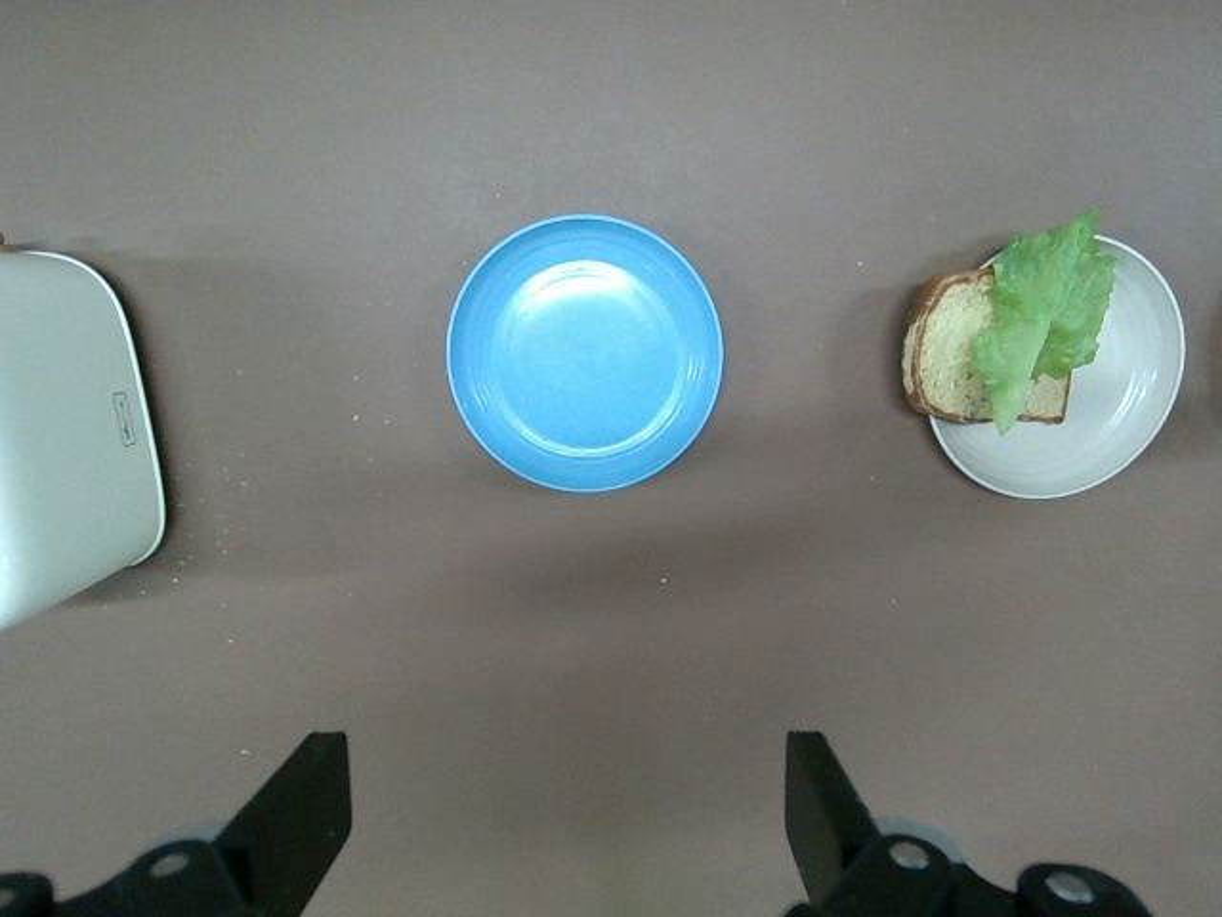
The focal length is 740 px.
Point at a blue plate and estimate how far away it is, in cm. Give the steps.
Pixel: (583, 352)
Opposite edges: (447, 353), (724, 353)
Size in the image = 724 - 447 = 277 px
Physical size: about 20.0 cm
Distance = focal length * physical size / size in the image = 740 * 20.0 / 277 = 53.4 cm
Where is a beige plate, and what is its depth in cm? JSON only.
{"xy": [1110, 430], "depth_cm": 57.3}
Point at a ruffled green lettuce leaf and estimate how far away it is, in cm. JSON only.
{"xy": [1043, 304], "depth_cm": 49.4}
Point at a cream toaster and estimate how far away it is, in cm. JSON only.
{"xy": [56, 430], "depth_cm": 44.6}
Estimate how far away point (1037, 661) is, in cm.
62.7
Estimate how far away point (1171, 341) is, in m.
0.55
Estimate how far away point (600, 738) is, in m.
0.63
